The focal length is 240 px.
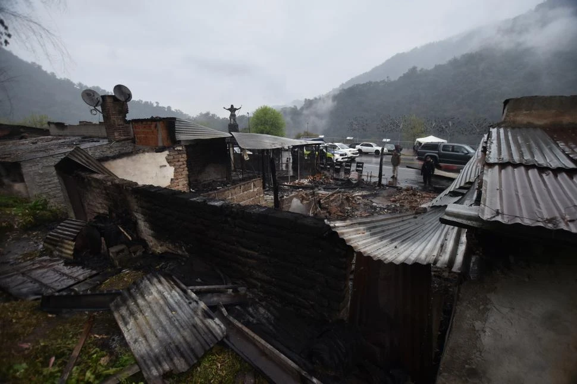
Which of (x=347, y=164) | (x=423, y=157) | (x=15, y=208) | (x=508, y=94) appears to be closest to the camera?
(x=15, y=208)

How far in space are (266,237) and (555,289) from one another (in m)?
2.50

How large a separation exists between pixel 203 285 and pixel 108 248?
235cm

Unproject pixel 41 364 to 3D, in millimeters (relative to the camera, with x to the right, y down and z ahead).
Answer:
(-2130, 1487, 2080)

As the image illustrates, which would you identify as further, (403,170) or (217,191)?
(403,170)

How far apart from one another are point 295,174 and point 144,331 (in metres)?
13.9

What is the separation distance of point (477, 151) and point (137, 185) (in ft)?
26.1

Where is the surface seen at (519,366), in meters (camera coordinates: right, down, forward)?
(1.81, 1.37, 1.90)

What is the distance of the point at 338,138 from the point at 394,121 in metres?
11.3

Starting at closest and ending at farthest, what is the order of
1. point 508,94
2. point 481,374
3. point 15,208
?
point 481,374
point 15,208
point 508,94

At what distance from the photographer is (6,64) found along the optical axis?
692cm

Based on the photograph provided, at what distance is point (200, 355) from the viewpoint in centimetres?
223

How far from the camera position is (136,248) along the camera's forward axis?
4211mm

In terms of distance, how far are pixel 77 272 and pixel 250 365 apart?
130 inches

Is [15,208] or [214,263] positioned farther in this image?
[15,208]

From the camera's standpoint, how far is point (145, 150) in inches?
285

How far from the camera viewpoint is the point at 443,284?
3.57 metres

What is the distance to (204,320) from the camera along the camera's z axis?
8.23 feet

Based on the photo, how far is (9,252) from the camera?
4.55 meters

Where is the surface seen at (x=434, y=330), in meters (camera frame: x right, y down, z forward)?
(1.54, 1.46, 2.53)

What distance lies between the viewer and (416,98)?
70.8 meters

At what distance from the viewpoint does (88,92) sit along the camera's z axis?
404 inches

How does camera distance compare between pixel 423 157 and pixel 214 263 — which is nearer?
pixel 214 263
